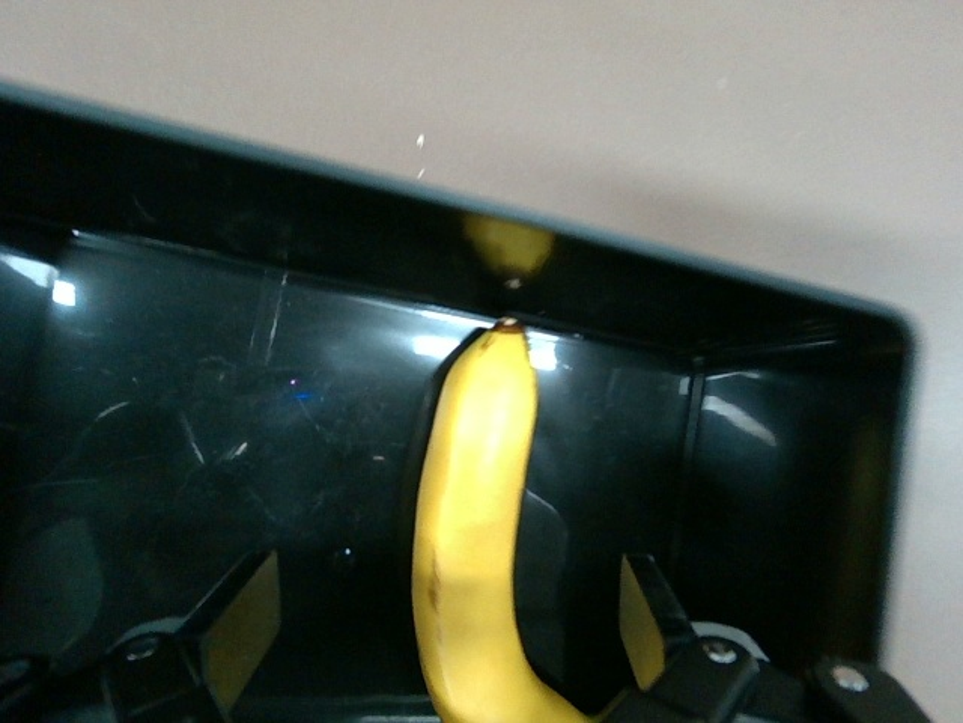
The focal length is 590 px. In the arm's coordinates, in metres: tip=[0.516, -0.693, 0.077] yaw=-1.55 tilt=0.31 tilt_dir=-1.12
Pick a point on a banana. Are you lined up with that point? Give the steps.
Banana: pixel (474, 527)
Spot straight below the gripper: (423, 549)
Offset right in the image ≈ 0.017 m
Offset up in the image ≈ 0.008 m
Image right, in the arm's axes = (cos(yaw), sin(yaw)) = (cos(-1.55), sin(-1.55)) = (0.021, -1.000)
Image up, in the arm's axes = (-sin(yaw), cos(yaw)) = (1.000, 0.021)
Move = offset right · image right + offset up · image up = 0.017 · (0.021, -1.000) + 0.008 · (1.000, 0.021) = (0.008, -0.017) m
Target = tip + move = (0.516, -0.693) + (0.008, -0.017) = (0.524, -0.710) m
Distance to move = √(0.008² + (-0.017)²) = 0.019 m
Lined up (within 0.02 m)? 0.019 < 0.02, so yes
